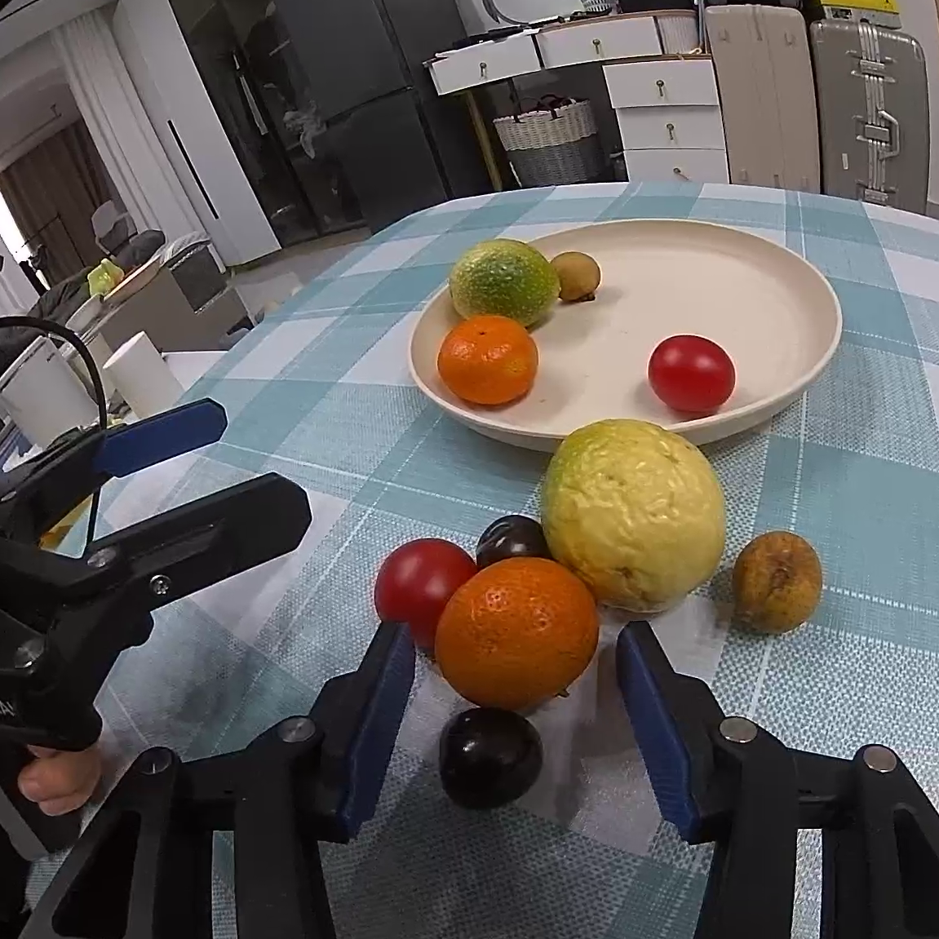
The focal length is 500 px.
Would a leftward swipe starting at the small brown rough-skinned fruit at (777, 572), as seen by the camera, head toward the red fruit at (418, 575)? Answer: yes
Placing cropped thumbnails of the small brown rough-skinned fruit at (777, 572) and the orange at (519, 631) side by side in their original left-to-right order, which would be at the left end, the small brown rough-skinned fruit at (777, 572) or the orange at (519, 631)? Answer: the orange
